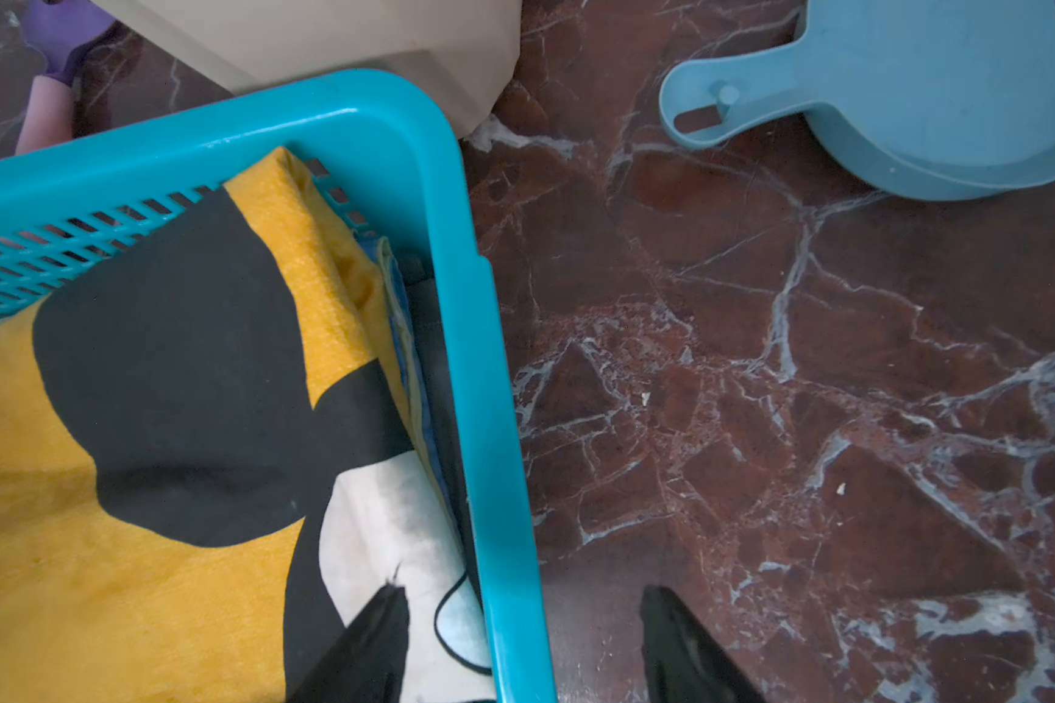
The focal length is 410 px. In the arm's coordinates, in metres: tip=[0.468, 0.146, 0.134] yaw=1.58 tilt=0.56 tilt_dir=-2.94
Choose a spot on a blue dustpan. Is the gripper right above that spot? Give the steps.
Blue dustpan: pixel (940, 95)
Where the gripper would land: (537, 562)
Gap right in the image ≈ 0.190 m
Gap up in the image ≈ 0.186 m
Image right, in the arm's axes = (cos(yaw), sin(yaw)) = (cos(1.58), sin(1.58)) = (-0.009, 1.000)
Image up, in the arm's axes = (-sin(yaw), cos(yaw)) = (-1.000, -0.009)
Move = gap right * image right + gap up * image up = 0.190 * (-0.009, 1.000) + 0.186 * (-1.000, -0.009) = (-0.188, 0.188) m
New position = tip + move = (0.468, 0.146) + (-0.188, 0.188) = (0.280, 0.334) m
Length of the move = sqrt((-0.188)^2 + 0.188^2) = 0.266 m
Lined up (within 0.02 m)? 0.266 >= 0.02, so no
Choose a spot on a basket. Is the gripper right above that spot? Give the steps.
Basket: pixel (46, 211)
Where the gripper would land: (537, 562)
Gap right in the image ≈ -0.189 m
Gap up in the image ≈ 0.110 m
Image right, in the arm's axes = (cos(yaw), sin(yaw)) = (cos(1.58), sin(1.58)) = (-0.009, 1.000)
Image up, in the arm's axes = (-sin(yaw), cos(yaw)) = (-1.000, -0.009)
Move = gap right * image right + gap up * image up = -0.189 * (-0.009, 1.000) + 0.110 * (-1.000, -0.009) = (-0.108, -0.190) m
New position = tip + move = (0.468, 0.146) + (-0.108, -0.190) = (0.360, -0.044) m
Length of the move = sqrt((-0.108)^2 + (-0.190)^2) = 0.219 m
Lined up (within 0.02 m)? 0.219 >= 0.02, so no
